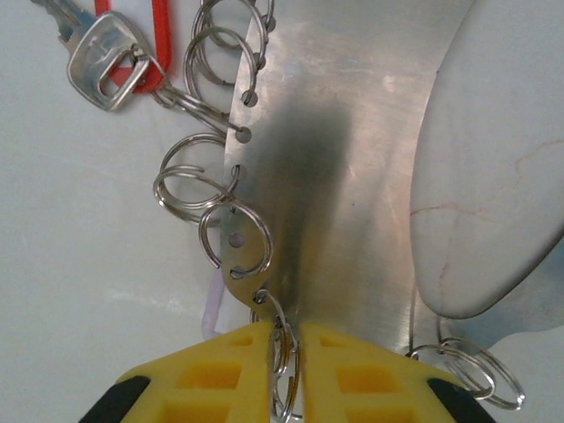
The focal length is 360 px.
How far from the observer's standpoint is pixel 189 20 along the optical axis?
0.100 meters

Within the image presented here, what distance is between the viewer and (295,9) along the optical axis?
3.56 inches

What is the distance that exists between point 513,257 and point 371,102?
0.059m

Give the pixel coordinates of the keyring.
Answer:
[267,236]

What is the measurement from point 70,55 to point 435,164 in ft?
0.359

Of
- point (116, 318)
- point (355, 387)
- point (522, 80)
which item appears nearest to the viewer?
point (355, 387)

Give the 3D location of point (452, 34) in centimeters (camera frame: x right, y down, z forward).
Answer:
(4.5, -4.6, 9.3)

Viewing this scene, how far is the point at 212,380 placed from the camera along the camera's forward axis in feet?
0.240

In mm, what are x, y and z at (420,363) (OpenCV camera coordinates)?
(28, 30, 70)

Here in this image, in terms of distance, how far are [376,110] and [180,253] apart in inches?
2.80

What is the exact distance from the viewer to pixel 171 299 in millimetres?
114

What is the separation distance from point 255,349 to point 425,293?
5.5 centimetres

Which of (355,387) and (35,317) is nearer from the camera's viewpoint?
(355,387)

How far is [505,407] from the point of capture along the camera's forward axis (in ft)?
0.359

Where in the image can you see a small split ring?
(282,385)

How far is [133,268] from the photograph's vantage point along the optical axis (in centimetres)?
11.4

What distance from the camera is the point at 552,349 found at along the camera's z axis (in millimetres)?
105

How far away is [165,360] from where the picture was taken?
71 mm

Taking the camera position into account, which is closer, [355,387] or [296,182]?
[355,387]
